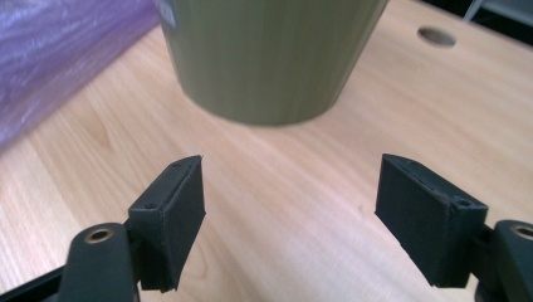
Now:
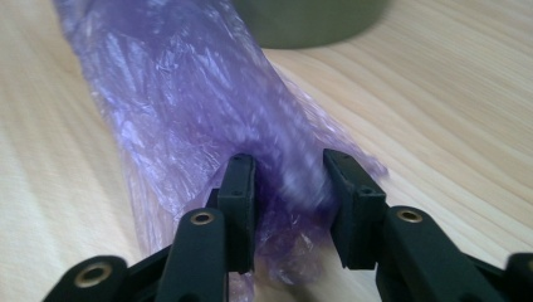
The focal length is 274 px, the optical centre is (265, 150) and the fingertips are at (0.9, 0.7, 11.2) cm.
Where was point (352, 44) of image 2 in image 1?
[316, 123]
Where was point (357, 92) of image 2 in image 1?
[319, 162]
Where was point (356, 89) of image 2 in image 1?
[318, 160]
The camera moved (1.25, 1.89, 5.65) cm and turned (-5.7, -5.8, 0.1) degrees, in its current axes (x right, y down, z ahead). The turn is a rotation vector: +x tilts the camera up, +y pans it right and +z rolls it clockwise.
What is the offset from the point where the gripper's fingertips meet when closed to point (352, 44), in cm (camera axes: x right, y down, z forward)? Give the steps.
In image 1: (316, 123)
Lens distortion: small
With the camera's turn undone = (316, 123) rotated by (5.7, 5.8, -0.1) degrees = (346, 94)
Parallax in y = 94 − 44 = 50 px
Pixels from centre = 94 − 150 = -56 px
Depth = (focal length × move down − pixels from centre × move ahead) / parallax = (274 × 1.89 − (-56) × 5.65) / 50 = (517.86 − (-316.4)) / 50 = 834.26 / 50 = 16.7 cm
Right of the camera = (x − centre x) × depth / focal length = (352 − 265) × 16.7 / 274 = 5.3 cm
Down from the camera = (y − centre y) × depth / focal length = (44 − 150) × 16.7 / 274 = -6.5 cm
Offset = (right, down, depth) − fingertips = (5.3, -6.5, 16.7) − (0.9, 0.7, 11.2) = (4.4, -7.2, 5.5) cm
Between the fingers? no
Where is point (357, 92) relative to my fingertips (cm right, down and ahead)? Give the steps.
In image 1: (319, 162)
Lens distortion: small
With the camera's turn undone = (319, 162) rotated by (5.7, 5.8, -0.1) degrees = (349, 135)
Parallax in y = 135 − 92 = 43 px
Pixels from centre = 135 − 150 = -15 px
Depth = (focal length × move down − pixels from centre × move ahead) / parallax = (274 × 1.89 − (-15) × 5.65) / 43 = (517.86 − (-84.75)) / 43 = 602.61 / 43 = 14.0 cm
Right of the camera = (x − centre x) × depth / focal length = (357 − 265) × 14.0 / 274 = 4.7 cm
Down from the camera = (y − centre y) × depth / focal length = (92 − 150) × 14.0 / 274 = -3.0 cm
Offset = (right, down, depth) − fingertips = (4.7, -3.0, 14.0) − (0.9, 0.7, 11.2) = (3.8, -3.7, 2.8) cm
Between the fingers? no
